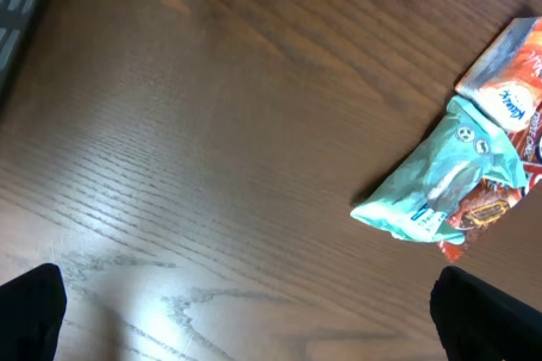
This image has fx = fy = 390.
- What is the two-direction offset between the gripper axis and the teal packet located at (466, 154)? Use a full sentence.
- In the tool frame, pointing the fingers straight at the teal packet located at (466, 154) calls for a shift of 0.162 metres right and 0.054 metres down.
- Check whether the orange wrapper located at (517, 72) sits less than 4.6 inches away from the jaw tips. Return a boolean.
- false
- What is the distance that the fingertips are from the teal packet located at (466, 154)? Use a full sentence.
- The teal packet located at (466, 154) is located 0.249 metres from the end effector's fingertips.
